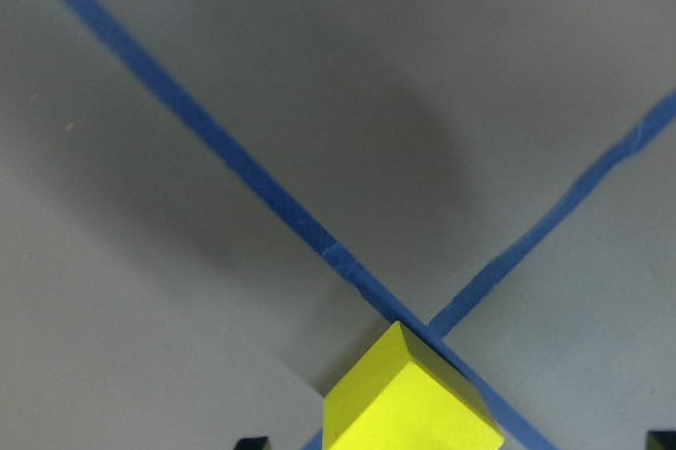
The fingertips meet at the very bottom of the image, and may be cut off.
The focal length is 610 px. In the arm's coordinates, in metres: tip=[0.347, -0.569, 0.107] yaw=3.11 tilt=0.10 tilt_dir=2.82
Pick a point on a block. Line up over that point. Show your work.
Block: pixel (409, 429)
Spot straight below the gripper: (423, 358)
Error right in the image ≈ -0.005 m
Error up in the image ≈ -0.023 m
Image right, in the arm's axes = (cos(yaw), sin(yaw)) = (cos(3.11), sin(3.11)) = (-1.000, 0.032)
Image up, in the arm's axes = (-sin(yaw), cos(yaw)) = (-0.032, -1.000)
Move = error right × image right + error up × image up = -0.005 × (-1.000, 0.032) + (-0.023) × (-0.032, -1.000) = (0.006, 0.023) m
New position = tip + move = (0.347, -0.569) + (0.006, 0.023) = (0.353, -0.546) m
Length of the move = √(0.006² + 0.023²) = 0.024 m
Lined up before the move (within 0.02 m)? 0.024 ≥ 0.02, so no
